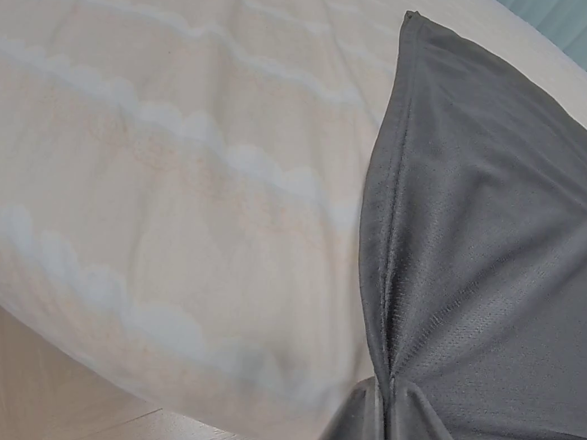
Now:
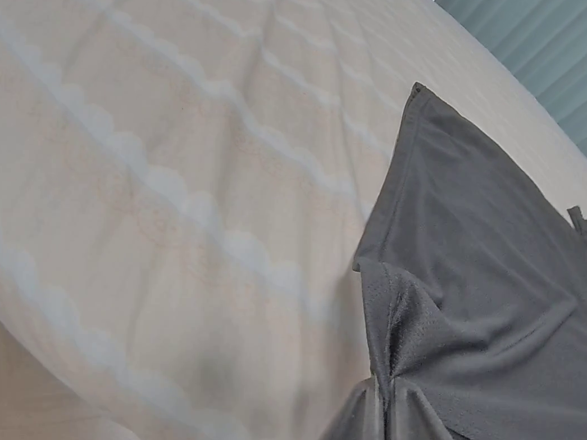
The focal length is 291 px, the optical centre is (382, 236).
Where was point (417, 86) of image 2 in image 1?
[408, 13]
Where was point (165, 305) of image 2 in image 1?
[167, 225]
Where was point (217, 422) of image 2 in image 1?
[240, 353]
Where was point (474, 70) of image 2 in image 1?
[465, 2]
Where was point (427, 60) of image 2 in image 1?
out of view
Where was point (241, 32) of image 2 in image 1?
out of view
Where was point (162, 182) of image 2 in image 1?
[155, 112]
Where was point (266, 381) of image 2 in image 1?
[292, 297]
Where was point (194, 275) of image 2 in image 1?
[197, 192]
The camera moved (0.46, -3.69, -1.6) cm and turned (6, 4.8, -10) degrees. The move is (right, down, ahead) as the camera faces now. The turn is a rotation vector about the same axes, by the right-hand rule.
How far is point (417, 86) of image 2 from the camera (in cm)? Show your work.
Match in image 1: (408, 13)
Lens distortion: too large to triangulate
Depth by eye ≈ 33.9 cm
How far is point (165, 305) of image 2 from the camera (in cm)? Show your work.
Match in image 1: (167, 225)
Lens distortion: too large to triangulate
Depth by eye ≈ 10.1 cm
